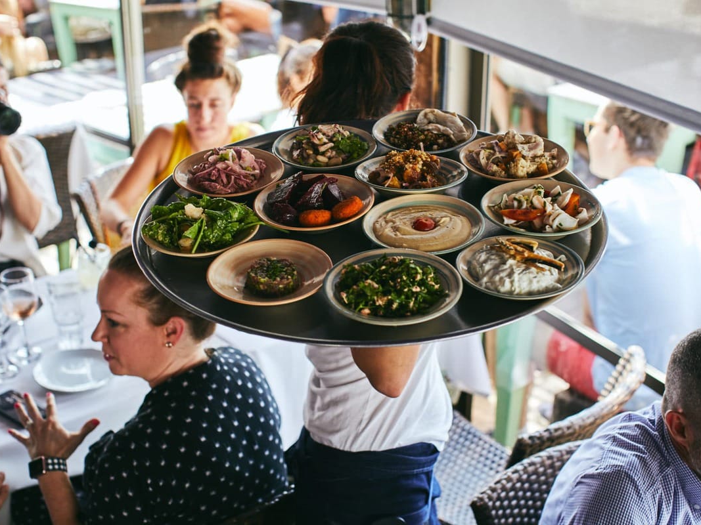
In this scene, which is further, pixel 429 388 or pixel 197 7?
pixel 197 7

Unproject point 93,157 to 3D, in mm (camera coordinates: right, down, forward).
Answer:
(-1852, -760, 5272)

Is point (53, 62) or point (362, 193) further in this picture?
point (53, 62)

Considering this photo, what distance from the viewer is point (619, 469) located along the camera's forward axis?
5.30ft

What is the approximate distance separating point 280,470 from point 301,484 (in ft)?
0.68

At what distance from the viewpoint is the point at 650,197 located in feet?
8.69

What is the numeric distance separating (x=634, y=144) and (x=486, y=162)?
1.66 meters

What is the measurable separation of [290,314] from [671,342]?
2133 millimetres

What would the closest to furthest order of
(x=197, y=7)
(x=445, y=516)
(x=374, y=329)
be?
1. (x=374, y=329)
2. (x=445, y=516)
3. (x=197, y=7)

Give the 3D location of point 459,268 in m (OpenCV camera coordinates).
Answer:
(0.15, 0.01, 1.03)

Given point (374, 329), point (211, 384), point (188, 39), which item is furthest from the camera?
point (188, 39)

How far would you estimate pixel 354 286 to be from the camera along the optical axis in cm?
98

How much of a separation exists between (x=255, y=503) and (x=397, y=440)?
0.47 m

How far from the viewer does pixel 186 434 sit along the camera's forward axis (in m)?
1.76

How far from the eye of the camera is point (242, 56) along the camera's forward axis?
459cm

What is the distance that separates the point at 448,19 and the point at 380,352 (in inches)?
56.8

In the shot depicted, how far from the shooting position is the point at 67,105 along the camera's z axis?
17.1 ft

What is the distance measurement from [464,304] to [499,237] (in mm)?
139

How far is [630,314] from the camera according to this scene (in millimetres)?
2769

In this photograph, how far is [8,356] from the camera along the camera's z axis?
2194 millimetres

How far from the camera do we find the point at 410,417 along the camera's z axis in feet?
5.26

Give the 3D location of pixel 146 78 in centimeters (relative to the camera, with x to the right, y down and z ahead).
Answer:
(-129, -117, 463)
